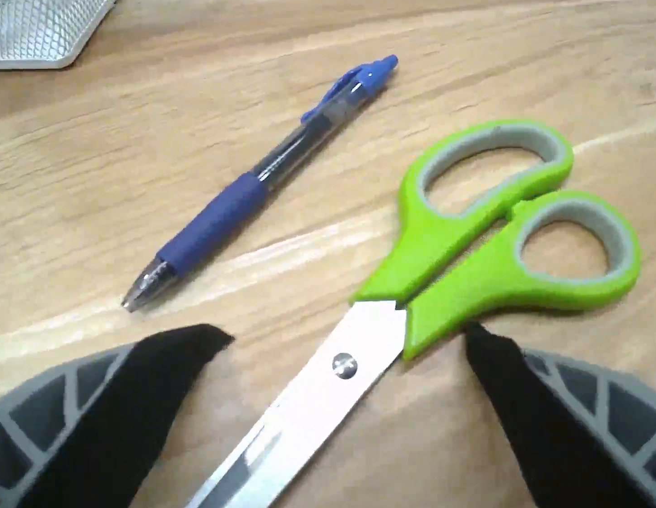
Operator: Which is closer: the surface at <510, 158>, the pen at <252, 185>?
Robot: the pen at <252, 185>
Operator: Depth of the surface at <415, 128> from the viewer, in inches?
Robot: 6.5 inches
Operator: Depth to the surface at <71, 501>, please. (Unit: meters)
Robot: 0.068 meters
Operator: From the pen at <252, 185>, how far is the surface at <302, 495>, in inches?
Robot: 3.4 inches
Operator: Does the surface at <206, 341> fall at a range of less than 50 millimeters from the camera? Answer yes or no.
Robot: no
